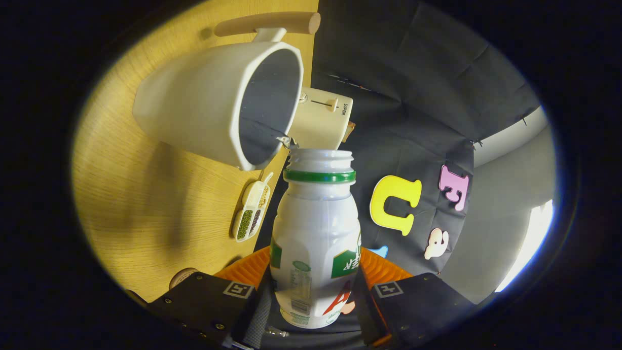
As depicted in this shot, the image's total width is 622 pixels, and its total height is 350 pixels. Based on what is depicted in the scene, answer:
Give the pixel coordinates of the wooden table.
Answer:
(139, 204)

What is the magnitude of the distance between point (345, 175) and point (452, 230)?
1.174m

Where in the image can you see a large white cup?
(210,107)

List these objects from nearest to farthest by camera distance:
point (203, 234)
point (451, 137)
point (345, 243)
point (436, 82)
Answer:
point (345, 243), point (203, 234), point (436, 82), point (451, 137)

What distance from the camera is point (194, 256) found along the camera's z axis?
20.8cm

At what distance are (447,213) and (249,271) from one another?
43.89 inches

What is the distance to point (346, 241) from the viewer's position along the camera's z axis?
82mm

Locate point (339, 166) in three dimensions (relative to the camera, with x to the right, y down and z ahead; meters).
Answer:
(0.015, -0.005, 0.085)

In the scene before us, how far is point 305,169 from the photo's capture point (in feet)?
0.277

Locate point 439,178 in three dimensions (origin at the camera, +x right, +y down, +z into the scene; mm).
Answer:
(768, 15, 778)

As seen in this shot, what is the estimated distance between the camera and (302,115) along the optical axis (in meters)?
0.356

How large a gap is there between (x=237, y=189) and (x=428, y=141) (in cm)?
104.0

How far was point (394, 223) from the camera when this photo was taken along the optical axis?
702 millimetres

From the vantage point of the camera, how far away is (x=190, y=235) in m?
0.199

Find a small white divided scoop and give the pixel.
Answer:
[251, 211]

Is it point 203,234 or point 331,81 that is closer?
point 203,234

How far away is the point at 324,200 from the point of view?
0.270ft

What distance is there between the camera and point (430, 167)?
2.575 ft

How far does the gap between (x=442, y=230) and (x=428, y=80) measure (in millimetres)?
1021

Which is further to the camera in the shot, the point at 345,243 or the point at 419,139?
the point at 419,139

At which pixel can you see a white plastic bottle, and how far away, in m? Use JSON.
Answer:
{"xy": [316, 229], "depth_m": 0.079}

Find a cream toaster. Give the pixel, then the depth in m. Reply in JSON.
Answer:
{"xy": [324, 120], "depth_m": 0.364}

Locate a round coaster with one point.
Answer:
(182,277)
